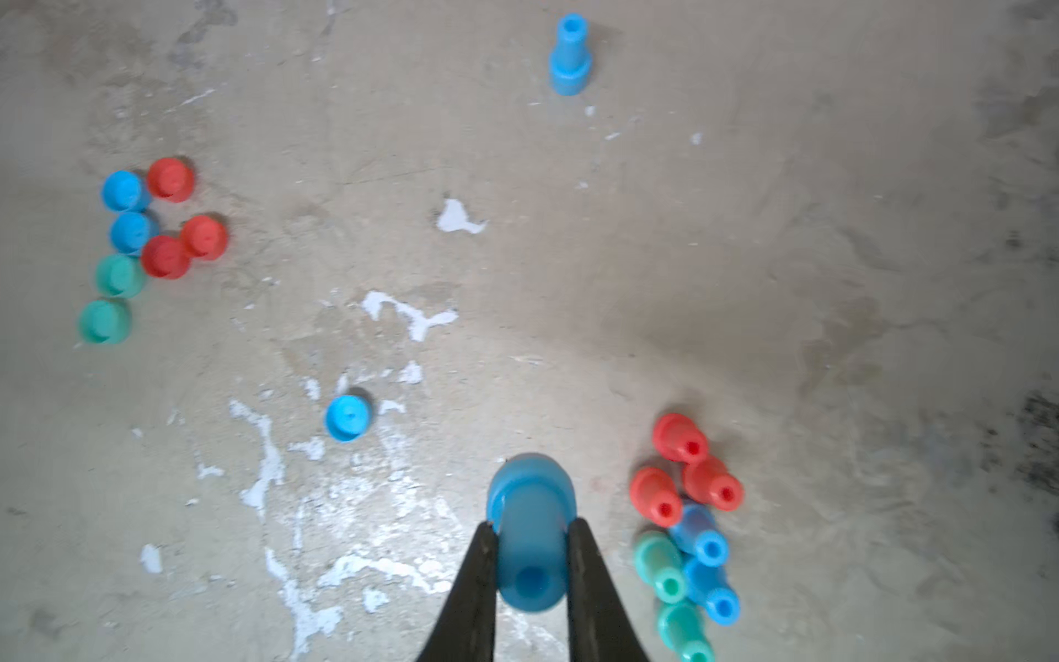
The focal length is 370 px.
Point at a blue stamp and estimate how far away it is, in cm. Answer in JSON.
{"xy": [530, 503], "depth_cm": 9.2}
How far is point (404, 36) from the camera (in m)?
0.254
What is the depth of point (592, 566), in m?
0.077
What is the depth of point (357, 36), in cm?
25.5
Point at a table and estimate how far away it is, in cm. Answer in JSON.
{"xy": [745, 258], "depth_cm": 23.7}
